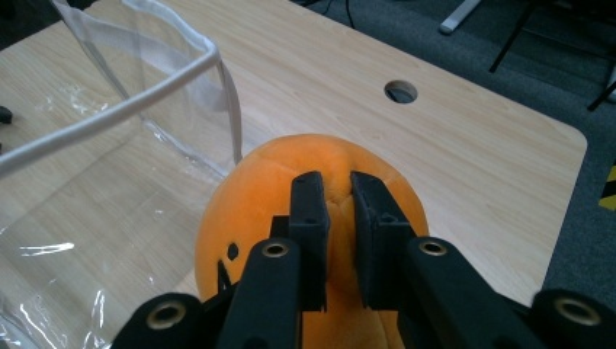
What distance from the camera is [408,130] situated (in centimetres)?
42.8

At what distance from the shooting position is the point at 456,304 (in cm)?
5.3

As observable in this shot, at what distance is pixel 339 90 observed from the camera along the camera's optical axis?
464mm

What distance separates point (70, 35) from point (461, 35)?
163.1cm

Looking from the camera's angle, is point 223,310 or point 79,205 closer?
point 223,310

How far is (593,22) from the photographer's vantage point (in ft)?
5.367

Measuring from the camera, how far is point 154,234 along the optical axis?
34.5cm

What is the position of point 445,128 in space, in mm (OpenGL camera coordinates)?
(189, 62, -431)

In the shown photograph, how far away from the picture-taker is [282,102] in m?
0.449

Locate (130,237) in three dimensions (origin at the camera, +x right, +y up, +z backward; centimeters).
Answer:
(-19.3, -6.9, -34.3)

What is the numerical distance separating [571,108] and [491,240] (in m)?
1.383

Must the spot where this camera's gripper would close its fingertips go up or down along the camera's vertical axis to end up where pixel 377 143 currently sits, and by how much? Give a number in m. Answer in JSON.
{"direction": "up", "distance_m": 0.047}

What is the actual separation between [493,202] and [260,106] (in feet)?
1.057

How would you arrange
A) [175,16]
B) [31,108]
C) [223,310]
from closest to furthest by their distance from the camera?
[223,310] → [175,16] → [31,108]

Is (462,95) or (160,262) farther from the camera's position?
(462,95)

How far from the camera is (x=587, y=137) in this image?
1246 mm

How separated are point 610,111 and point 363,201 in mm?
1782

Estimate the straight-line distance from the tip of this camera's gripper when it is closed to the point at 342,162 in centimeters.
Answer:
2.1

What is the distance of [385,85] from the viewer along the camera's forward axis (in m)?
0.472

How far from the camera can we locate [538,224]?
362 millimetres

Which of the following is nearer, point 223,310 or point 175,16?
point 223,310

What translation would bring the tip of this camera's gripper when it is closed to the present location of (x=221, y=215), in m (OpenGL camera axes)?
(-0.046, -0.011, -0.023)

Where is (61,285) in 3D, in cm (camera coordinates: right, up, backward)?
(-24.7, -11.2, -31.5)

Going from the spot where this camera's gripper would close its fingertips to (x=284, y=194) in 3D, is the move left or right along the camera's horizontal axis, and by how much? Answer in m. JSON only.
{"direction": "left", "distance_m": 0.018}

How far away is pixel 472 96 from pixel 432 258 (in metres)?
0.473

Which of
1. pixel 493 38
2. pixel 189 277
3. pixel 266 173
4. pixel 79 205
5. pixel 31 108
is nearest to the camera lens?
pixel 266 173

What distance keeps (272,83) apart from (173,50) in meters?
0.208
